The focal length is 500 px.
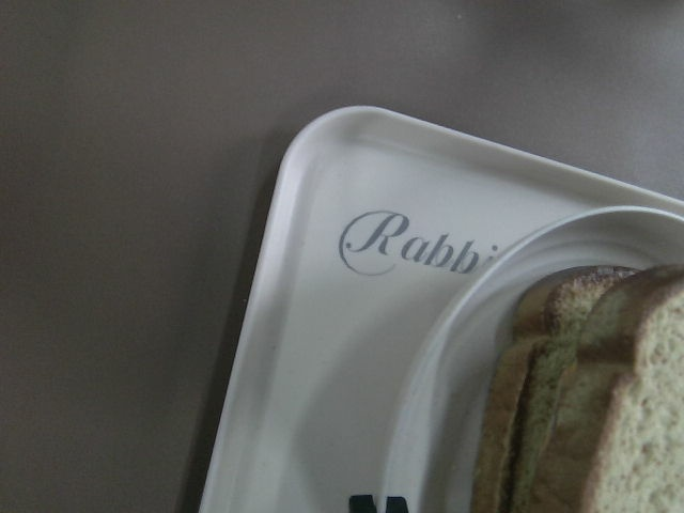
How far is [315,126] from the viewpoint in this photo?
0.628 ft

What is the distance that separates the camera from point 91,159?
181 millimetres

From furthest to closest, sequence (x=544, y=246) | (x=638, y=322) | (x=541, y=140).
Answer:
(x=541, y=140) → (x=544, y=246) → (x=638, y=322)

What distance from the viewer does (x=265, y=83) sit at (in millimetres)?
198

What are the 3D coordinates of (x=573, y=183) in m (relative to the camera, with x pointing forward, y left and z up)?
(0.221, -0.103, 0.034)

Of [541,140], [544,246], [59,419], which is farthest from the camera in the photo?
[541,140]

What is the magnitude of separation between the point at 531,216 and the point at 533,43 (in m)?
0.082

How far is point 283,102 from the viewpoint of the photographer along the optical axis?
0.199 m

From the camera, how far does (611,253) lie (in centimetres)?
20.5

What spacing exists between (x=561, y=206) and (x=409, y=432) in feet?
0.398

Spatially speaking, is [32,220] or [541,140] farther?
[541,140]

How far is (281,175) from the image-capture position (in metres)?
0.188

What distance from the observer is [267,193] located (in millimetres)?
194

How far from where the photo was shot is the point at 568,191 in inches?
8.78

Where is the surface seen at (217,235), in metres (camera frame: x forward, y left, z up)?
(0.188, 0.047, 0.009)

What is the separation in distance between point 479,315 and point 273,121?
110mm

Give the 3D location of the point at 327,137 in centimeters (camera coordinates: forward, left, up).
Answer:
(19.7, 0.6, 4.8)

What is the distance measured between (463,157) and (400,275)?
5.8cm

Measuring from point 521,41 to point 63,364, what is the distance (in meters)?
0.231

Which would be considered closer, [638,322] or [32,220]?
[638,322]

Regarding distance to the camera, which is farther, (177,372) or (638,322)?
(177,372)

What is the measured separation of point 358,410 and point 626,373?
96mm

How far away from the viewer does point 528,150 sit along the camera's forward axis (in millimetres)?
222
